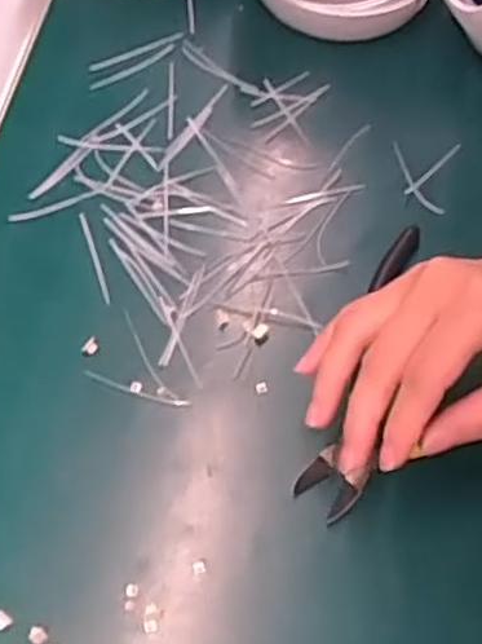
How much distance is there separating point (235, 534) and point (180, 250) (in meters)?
0.148

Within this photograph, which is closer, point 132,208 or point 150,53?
point 132,208

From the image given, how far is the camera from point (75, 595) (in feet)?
1.194

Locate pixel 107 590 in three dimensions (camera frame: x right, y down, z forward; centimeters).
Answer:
(-5.7, 11.6, 36.5)

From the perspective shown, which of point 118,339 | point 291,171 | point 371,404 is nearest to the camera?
point 371,404

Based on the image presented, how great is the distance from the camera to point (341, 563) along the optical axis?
1.200 ft

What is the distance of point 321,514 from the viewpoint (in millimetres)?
374

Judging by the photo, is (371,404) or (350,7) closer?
(371,404)

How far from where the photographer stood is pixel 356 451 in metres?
0.333

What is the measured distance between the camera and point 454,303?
1.047 feet

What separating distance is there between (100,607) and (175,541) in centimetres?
4.2

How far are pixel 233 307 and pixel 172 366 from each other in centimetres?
4.3

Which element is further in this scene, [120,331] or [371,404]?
[120,331]

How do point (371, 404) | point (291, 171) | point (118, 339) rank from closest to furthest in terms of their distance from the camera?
1. point (371, 404)
2. point (118, 339)
3. point (291, 171)

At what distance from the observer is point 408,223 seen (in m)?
0.447

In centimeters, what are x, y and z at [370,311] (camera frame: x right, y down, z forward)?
(5.3, -0.4, 34.5)

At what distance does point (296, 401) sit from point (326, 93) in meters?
0.191

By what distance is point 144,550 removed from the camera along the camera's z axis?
373mm

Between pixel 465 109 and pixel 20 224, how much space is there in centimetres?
25.1

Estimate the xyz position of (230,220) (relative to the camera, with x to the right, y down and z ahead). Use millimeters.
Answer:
(-5, -52, 447)

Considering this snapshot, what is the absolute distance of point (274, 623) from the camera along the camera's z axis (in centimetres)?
35.7

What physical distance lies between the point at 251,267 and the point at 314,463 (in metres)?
0.109

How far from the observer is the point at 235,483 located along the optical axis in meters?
0.385
